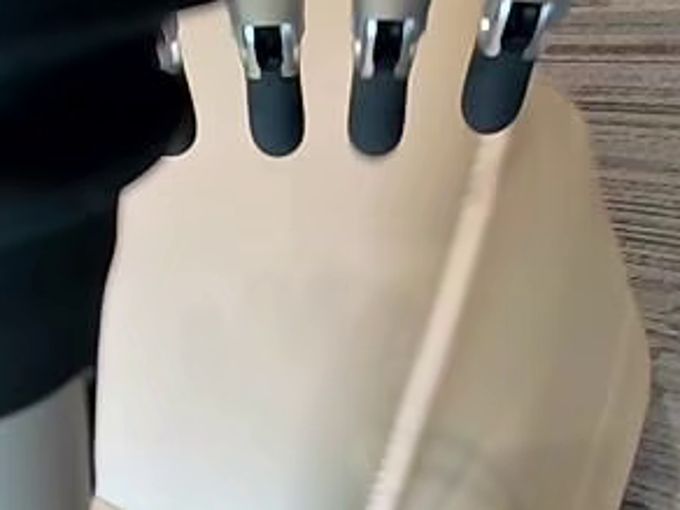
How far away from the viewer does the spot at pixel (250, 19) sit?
5.4 inches
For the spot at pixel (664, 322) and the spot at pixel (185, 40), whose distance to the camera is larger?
The spot at pixel (664, 322)
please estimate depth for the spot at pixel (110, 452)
10.8 inches
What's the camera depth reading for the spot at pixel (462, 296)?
10.6 inches
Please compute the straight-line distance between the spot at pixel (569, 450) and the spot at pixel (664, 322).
13.2 inches
